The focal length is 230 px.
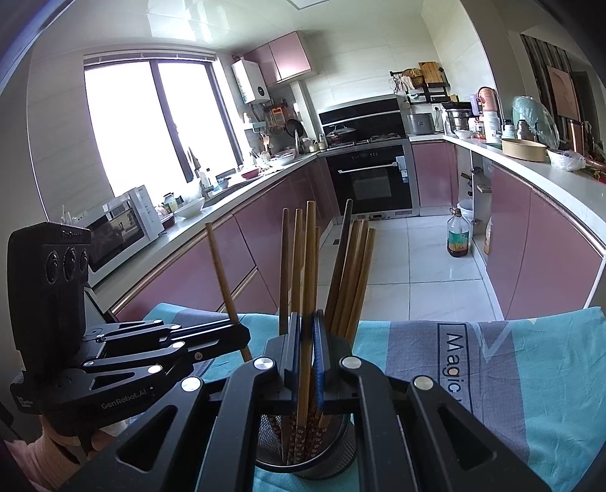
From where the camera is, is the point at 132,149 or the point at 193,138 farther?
the point at 193,138

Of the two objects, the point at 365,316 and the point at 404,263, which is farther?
the point at 404,263

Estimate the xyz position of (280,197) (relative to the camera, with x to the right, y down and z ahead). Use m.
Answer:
(-0.156, -0.414, 1.464)

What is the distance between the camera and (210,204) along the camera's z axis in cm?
129.5

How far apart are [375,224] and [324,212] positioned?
1.686 feet

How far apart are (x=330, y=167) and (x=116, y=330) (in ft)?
7.22

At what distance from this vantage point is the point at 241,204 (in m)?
1.11

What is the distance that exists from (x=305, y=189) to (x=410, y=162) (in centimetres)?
97.5

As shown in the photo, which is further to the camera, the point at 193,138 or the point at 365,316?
the point at 193,138

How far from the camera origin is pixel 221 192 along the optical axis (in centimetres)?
148.5

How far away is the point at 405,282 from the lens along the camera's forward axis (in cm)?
136.6

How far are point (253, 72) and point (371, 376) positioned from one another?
2.67 metres

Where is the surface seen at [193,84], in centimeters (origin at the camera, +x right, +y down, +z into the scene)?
(-99.5, -159.1, 145.5)

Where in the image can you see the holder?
[341, 450]

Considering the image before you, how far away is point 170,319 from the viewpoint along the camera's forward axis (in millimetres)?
426

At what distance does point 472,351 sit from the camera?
19.6cm

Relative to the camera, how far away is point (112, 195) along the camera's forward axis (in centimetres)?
91.9

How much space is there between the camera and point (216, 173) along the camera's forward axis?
184.8 cm
